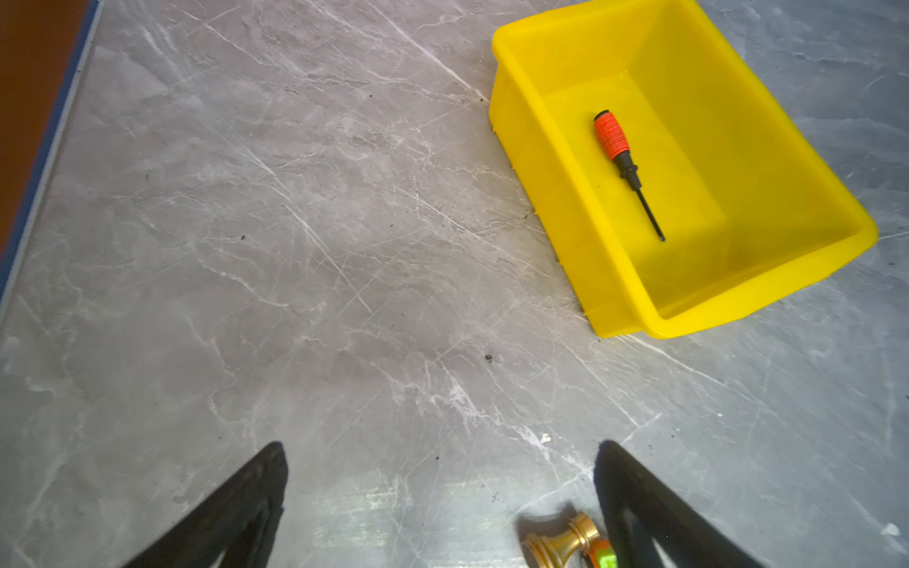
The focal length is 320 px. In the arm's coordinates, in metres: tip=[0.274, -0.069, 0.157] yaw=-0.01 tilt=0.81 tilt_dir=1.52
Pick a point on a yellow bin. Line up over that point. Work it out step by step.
Yellow bin: pixel (762, 221)
Going straight down, the gripper lands at: (433, 426)
Offset right in the picture ≈ 0.263 m
Offset up in the picture ≈ 0.142 m
Picture right, in the arm's axes = (cos(yaw), sin(yaw)) = (cos(-0.01), sin(-0.01)) = (1.000, -0.010)
Picture up, in the arm's axes = (-sin(yaw), cos(yaw)) = (0.010, 1.000)
Move = offset right · picture right + offset up · picture up = 0.263 · (1.000, -0.010) + 0.142 · (0.010, 1.000) = (0.264, 0.139) m
Goal = tip + move = (0.274, -0.069) + (0.264, 0.139) = (0.538, 0.070) m
Length of the move = √(0.264² + 0.139²) = 0.298 m
Already lined up (within 0.02 m)? 0.298 ≥ 0.02, so no
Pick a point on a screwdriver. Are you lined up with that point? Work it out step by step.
Screwdriver: pixel (610, 135)
Going straight down, the gripper lands at: (433, 426)
Offset right in the picture ≈ 0.158 m
Offset up in the picture ≈ 0.228 m
Picture right, in the arm's axes = (cos(yaw), sin(yaw)) = (cos(-0.01), sin(-0.01)) = (1.000, -0.010)
Picture up, in the arm's axes = (-sin(yaw), cos(yaw)) = (0.010, 1.000)
Move = offset right · picture right + offset up · picture up = 0.158 · (1.000, -0.010) + 0.228 · (0.010, 1.000) = (0.160, 0.226) m
Goal = tip + move = (0.274, -0.069) + (0.160, 0.226) = (0.434, 0.157) m
Length of the move = √(0.160² + 0.226²) = 0.277 m
Lined up (within 0.02 m)? 0.277 ≥ 0.02, so no
